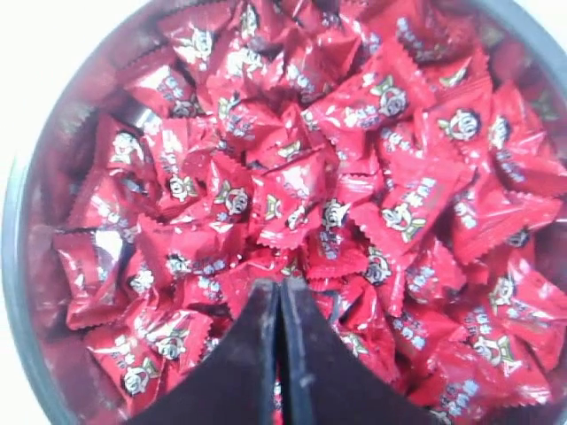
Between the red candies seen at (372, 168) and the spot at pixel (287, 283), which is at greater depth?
I think the red candies seen at (372, 168).
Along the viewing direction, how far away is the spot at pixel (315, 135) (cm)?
Its depth is about 17.3 cm.
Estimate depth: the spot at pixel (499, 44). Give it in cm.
The spot at pixel (499, 44) sits about 15.8 cm away.
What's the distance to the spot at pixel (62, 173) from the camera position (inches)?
Depth: 7.5 in.
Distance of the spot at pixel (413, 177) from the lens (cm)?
That's 15.6 cm.
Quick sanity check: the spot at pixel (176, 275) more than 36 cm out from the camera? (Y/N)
N
